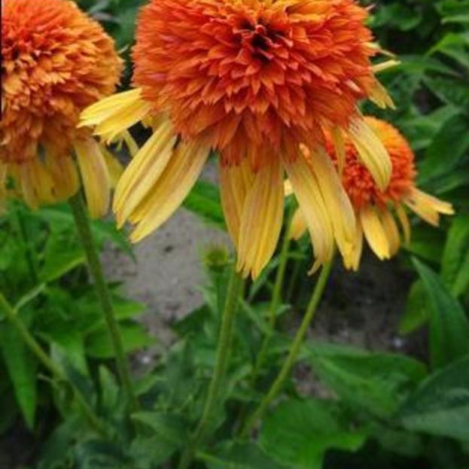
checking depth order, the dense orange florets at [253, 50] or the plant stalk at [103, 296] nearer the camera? Looks like the dense orange florets.
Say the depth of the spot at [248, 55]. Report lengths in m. Roughly 0.273 metres from the viewpoint.
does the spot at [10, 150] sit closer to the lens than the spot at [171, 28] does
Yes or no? No
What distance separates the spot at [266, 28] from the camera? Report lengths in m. I'd estimate 0.276 metres.
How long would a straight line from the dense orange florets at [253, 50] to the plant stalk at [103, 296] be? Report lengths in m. approx 0.114 metres
